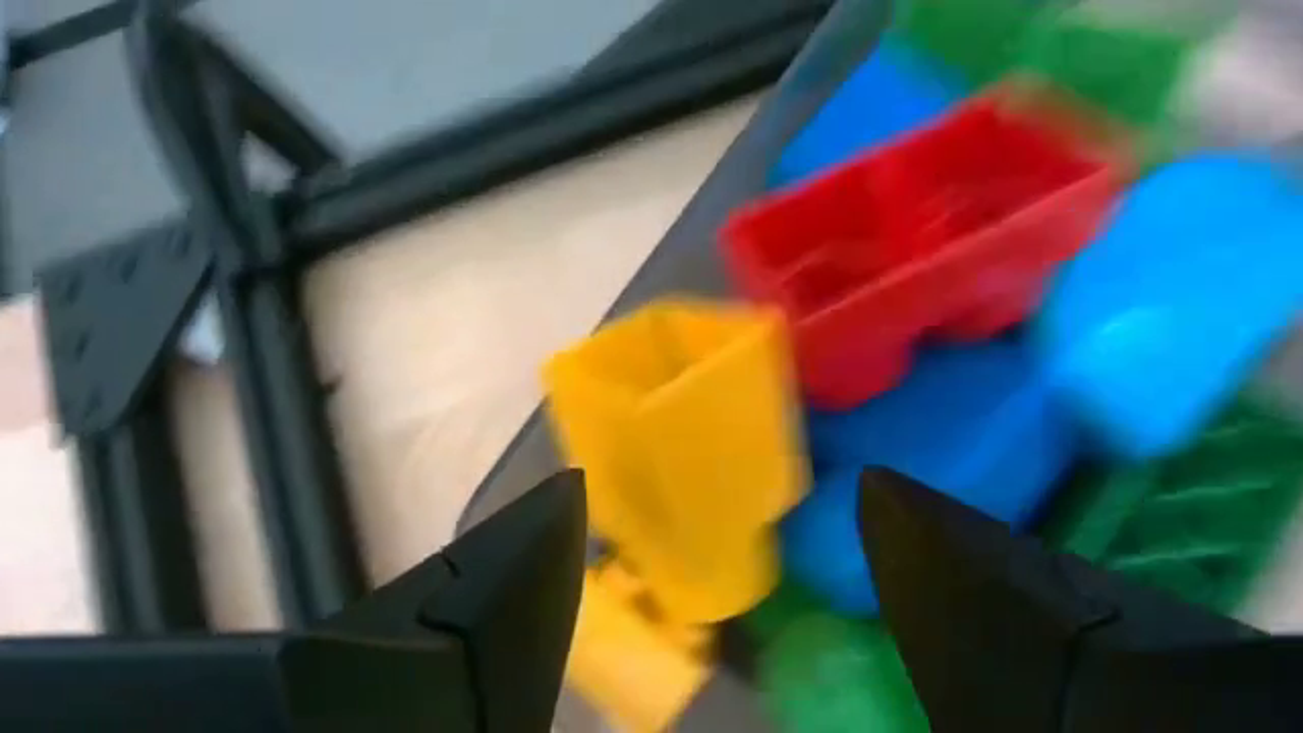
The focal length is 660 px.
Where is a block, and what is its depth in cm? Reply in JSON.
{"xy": [672, 396], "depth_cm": 10.3}
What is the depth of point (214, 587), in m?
0.210
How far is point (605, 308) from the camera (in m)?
0.216
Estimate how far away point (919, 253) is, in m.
0.122
